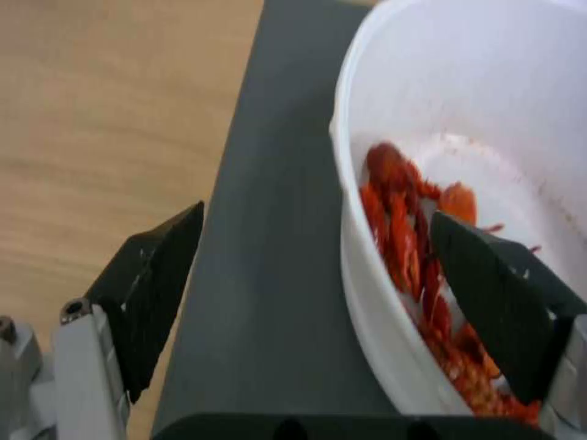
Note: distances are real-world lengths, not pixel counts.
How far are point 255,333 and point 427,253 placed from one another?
0.399ft

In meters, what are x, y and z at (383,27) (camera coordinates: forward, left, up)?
(0.182, -0.056, 0.090)

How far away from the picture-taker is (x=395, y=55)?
20.0cm

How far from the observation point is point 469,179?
0.234 m

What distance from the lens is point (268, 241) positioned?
0.712 ft

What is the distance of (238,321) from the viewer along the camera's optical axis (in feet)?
0.628

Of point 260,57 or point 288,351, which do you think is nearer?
point 288,351

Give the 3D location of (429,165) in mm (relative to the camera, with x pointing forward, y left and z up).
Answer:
(235, -109, 33)

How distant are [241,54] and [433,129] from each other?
0.635 feet

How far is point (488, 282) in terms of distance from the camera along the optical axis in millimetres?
96

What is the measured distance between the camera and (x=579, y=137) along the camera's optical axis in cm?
20.4

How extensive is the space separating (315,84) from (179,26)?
15.6 cm

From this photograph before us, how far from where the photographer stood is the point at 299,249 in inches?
8.52

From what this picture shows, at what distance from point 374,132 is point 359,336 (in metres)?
0.111

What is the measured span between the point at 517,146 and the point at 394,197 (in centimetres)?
10.8

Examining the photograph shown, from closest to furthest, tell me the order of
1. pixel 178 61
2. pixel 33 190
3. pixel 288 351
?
pixel 288 351
pixel 33 190
pixel 178 61

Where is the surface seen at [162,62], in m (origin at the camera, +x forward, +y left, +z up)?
(0.289, 0.129, 0.117)

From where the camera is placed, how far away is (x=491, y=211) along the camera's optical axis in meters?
0.228

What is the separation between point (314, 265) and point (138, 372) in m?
0.143

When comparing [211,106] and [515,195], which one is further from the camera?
[211,106]

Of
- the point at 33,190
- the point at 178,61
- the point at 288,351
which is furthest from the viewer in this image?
the point at 178,61

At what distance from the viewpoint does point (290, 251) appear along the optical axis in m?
0.215
